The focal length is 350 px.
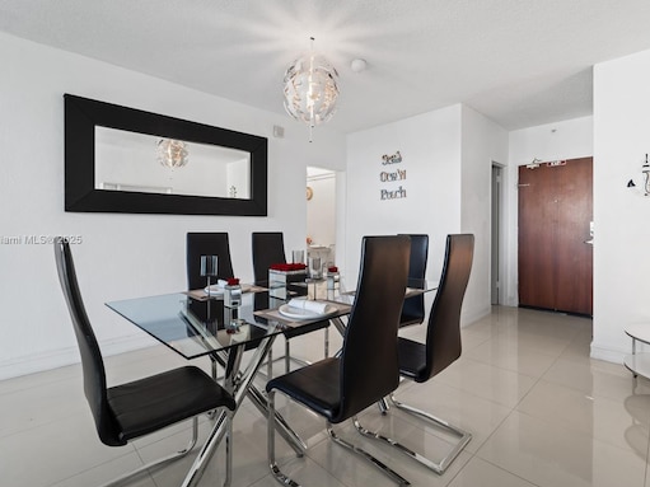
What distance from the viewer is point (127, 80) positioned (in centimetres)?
326

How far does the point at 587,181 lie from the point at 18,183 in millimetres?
6091

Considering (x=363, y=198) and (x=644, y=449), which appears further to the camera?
(x=363, y=198)

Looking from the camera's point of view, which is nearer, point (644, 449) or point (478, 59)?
point (644, 449)

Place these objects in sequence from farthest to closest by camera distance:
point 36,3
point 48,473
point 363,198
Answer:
point 363,198
point 36,3
point 48,473

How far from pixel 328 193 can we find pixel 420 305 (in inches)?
203

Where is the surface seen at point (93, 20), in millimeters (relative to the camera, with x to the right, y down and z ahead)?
(-1660, -1597, 2490)

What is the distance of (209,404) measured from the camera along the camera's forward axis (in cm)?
141

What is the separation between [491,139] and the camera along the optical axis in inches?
186

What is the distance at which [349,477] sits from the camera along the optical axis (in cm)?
162

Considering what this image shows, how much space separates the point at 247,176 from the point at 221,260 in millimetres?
1542

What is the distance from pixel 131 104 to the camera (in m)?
3.29

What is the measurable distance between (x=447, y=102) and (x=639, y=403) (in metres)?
3.27

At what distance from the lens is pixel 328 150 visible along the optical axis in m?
5.13

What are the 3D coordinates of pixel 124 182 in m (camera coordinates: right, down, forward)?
(-1.87, -0.57, 3.25)

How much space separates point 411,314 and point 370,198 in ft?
8.70

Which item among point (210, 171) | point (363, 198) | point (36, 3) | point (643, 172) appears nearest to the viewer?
point (36, 3)

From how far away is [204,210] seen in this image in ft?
12.4

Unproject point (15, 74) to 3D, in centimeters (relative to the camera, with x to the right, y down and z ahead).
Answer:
(-241, -132, 271)

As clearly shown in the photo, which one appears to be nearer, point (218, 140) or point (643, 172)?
point (643, 172)

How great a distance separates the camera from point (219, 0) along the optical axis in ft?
7.38

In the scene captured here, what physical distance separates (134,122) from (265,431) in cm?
293

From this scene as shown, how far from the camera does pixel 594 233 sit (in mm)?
3157
